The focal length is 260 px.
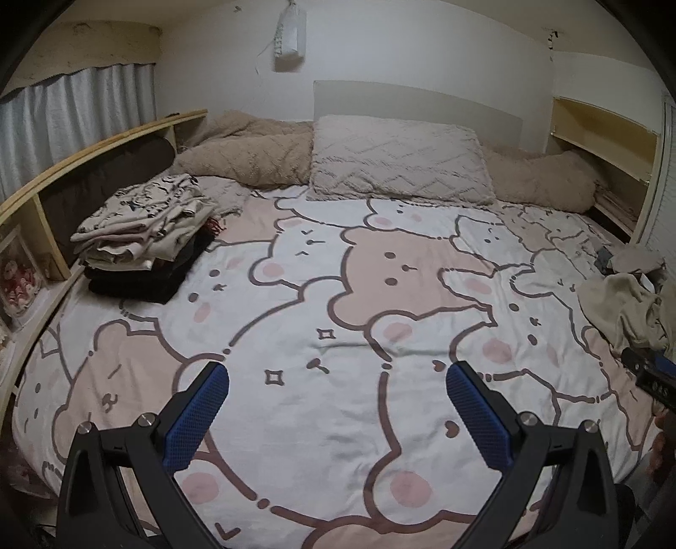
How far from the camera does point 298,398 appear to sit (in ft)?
1.004

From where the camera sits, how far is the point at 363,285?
0.475 metres

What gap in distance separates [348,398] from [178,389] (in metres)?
0.233

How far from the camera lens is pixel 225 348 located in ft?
1.187

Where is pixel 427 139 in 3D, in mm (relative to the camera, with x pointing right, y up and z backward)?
(336, 555, -803)

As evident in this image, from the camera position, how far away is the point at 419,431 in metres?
0.268

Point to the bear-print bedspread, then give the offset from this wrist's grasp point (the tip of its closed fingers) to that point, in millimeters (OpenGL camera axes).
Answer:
(338, 443), offset (3, -140, -130)

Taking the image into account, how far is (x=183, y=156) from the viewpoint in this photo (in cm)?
68.9

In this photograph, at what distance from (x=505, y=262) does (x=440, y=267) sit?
0.648 feet

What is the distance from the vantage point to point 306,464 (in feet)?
0.789

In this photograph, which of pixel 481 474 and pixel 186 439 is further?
pixel 481 474

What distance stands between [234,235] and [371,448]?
570 millimetres

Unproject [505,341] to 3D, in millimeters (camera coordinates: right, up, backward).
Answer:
(283, -86, -363)

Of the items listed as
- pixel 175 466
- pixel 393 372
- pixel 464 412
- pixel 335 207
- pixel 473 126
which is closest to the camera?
pixel 175 466

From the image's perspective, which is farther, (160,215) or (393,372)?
(160,215)

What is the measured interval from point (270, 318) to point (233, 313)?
2.75 inches

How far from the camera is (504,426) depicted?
6.4 cm

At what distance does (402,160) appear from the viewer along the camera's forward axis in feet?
2.577
